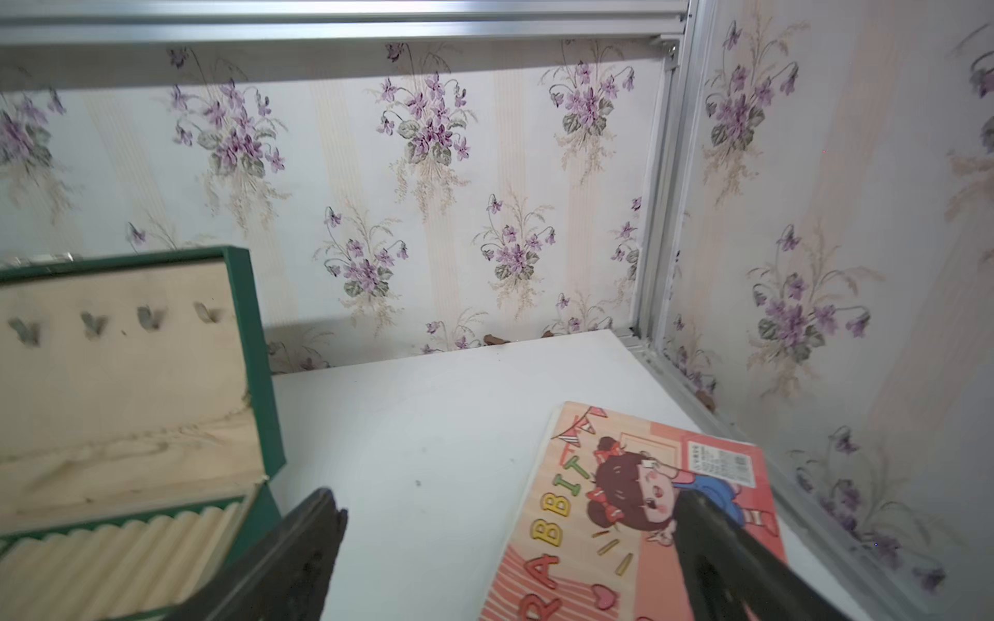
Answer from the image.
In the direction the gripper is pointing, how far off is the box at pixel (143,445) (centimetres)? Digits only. 13.2
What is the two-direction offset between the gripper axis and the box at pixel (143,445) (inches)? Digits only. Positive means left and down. +10.9, +4.7
